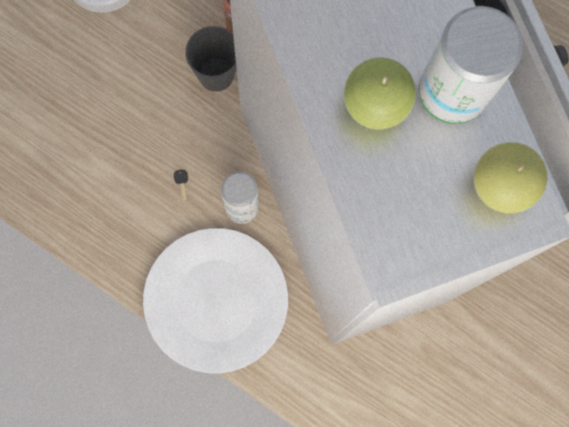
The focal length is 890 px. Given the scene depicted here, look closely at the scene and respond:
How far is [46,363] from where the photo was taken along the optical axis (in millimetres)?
2217

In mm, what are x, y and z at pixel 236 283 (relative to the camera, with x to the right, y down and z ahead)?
(-75, 109, 1395)

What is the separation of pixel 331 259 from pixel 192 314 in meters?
0.447

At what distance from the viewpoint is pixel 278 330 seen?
4.473 feet

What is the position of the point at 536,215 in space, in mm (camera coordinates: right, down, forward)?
(231, 2, 828)

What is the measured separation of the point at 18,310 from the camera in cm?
224.2

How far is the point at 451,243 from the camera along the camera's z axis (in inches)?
32.33

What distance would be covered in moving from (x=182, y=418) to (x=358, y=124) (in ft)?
4.960

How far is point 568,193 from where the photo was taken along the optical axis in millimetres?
1055

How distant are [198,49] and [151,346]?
1.026m

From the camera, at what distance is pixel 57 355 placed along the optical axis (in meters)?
2.221

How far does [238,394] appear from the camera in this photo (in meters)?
2.211

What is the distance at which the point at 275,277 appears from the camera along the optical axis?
54.48 inches

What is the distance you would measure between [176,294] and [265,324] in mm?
147

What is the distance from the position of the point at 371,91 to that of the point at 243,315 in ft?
2.194

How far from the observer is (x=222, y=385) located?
2.214 metres

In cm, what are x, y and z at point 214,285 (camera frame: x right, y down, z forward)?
(-10.9, 11.3, 139.4)

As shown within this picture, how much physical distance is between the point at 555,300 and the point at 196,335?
0.561 meters

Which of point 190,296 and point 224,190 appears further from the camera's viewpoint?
point 190,296
